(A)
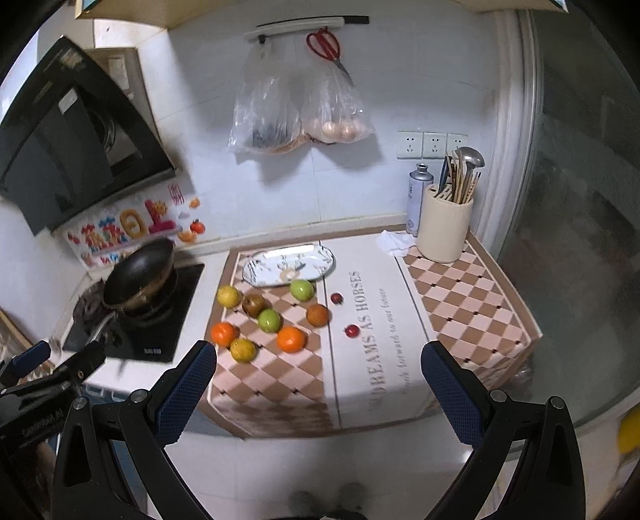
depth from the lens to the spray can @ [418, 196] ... 69.8 cm
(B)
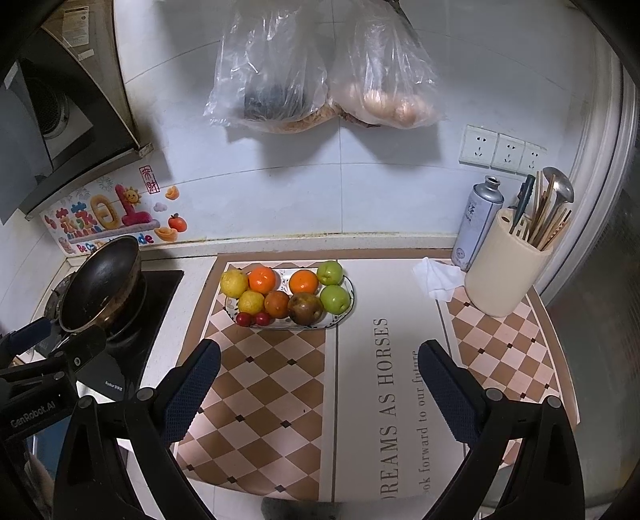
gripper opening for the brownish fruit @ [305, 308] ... 6.4 cm
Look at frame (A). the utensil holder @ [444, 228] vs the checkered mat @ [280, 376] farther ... the utensil holder
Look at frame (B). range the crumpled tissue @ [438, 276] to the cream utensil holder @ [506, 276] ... 17.5 cm
